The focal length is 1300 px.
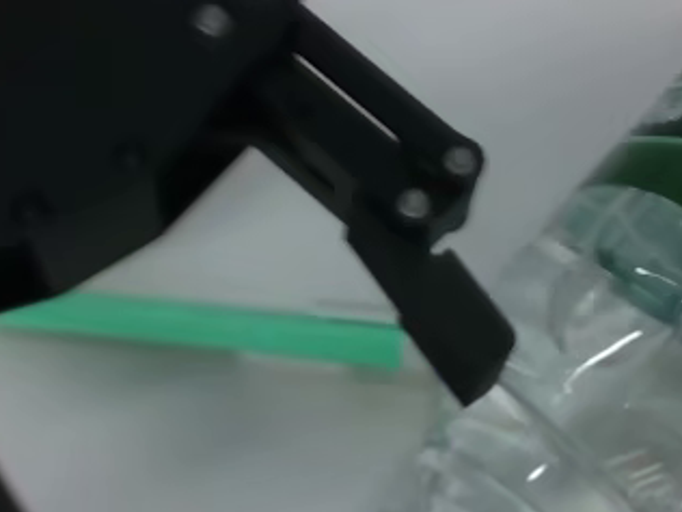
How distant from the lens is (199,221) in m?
0.34

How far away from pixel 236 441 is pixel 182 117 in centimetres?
15.7

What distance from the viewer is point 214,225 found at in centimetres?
33.5

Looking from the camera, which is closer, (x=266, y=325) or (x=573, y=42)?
(x=266, y=325)

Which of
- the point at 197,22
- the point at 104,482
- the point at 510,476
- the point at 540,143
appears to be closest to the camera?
the point at 197,22

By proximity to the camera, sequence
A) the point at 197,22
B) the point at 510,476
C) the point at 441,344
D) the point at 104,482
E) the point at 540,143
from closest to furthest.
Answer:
the point at 197,22 < the point at 441,344 < the point at 510,476 < the point at 104,482 < the point at 540,143

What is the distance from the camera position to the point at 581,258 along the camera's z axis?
0.823ft

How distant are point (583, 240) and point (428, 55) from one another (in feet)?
0.39

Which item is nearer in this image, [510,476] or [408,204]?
[408,204]

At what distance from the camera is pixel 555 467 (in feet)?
0.78

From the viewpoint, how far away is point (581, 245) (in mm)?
253

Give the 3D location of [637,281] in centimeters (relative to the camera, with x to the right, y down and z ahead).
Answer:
(5.6, 0.5, 24.5)

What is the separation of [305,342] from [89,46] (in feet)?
0.50

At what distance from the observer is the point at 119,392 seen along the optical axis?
312 mm

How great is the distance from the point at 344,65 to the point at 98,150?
0.124 ft

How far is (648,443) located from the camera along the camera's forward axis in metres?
0.24

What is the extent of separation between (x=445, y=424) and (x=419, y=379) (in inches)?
2.09

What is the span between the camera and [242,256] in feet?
1.08

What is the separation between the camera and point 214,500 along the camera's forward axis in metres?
0.29

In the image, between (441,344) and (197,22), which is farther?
(441,344)

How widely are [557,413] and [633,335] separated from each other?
0.067ft

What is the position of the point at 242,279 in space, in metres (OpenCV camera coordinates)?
(-0.024, 0.006, 0.325)

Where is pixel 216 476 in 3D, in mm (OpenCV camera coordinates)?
(-28, 50, 295)
